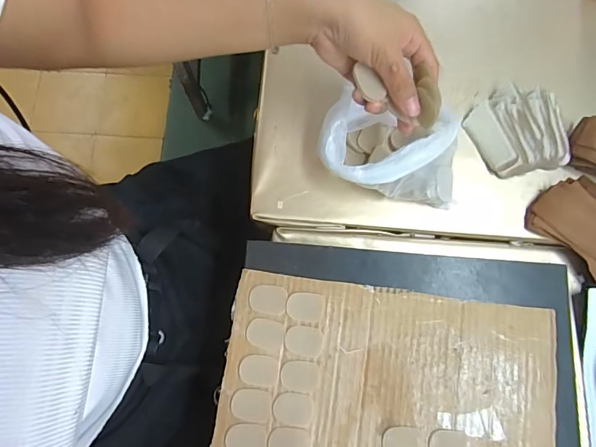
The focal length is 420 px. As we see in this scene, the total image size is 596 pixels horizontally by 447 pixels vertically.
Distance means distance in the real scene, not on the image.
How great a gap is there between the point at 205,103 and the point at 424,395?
103.1 cm

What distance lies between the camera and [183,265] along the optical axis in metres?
0.46

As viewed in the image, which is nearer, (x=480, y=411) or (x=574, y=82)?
(x=480, y=411)

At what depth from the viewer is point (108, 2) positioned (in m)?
0.32

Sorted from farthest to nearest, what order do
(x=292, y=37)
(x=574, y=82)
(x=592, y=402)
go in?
(x=574, y=82), (x=592, y=402), (x=292, y=37)

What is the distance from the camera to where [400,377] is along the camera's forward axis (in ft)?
1.23

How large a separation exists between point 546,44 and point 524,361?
35.5 centimetres

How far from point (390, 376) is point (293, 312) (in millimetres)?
103

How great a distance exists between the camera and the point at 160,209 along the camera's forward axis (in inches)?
17.93

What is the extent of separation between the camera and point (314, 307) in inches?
15.23

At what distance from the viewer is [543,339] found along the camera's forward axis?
378 mm

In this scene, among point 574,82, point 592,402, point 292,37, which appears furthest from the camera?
point 574,82

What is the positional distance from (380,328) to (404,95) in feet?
0.67

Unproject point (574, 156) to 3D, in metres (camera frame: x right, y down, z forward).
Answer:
(0.277, -0.067, 0.422)

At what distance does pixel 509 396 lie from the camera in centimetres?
36.8

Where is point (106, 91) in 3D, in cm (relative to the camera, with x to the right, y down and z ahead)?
(-58.0, -40.0, 127.8)

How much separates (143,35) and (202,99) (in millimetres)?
879

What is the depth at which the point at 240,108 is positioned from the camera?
50.62 inches

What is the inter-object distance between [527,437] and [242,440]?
0.24 m

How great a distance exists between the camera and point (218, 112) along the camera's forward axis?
1291 mm

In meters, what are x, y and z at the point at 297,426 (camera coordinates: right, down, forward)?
(0.000, 0.175, 0.364)

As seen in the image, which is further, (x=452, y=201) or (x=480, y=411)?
(x=452, y=201)

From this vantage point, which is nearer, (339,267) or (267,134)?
(339,267)
